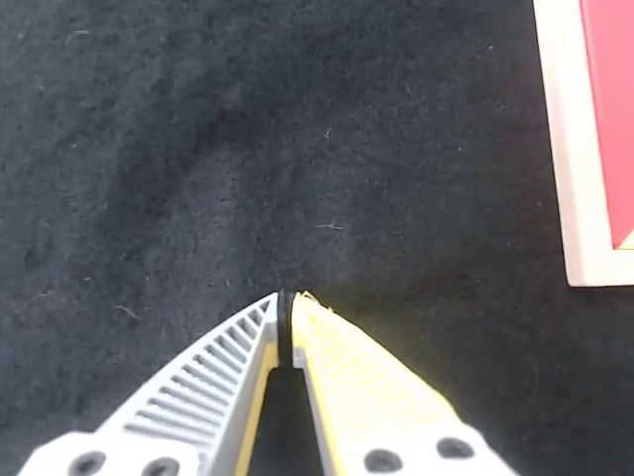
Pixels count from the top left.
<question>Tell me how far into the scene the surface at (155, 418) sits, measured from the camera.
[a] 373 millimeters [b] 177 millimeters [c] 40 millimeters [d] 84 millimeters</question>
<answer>[d] 84 millimeters</answer>
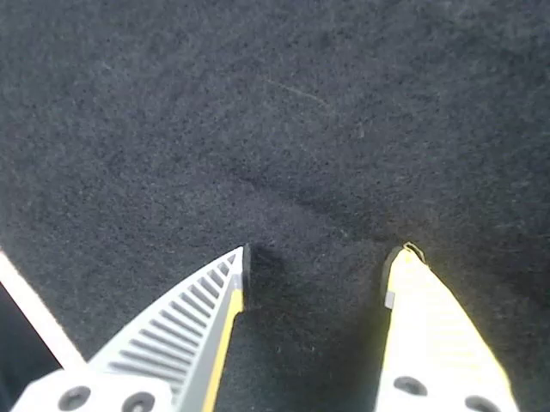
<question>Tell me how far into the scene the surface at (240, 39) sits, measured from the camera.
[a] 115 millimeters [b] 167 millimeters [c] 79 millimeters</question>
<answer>[a] 115 millimeters</answer>
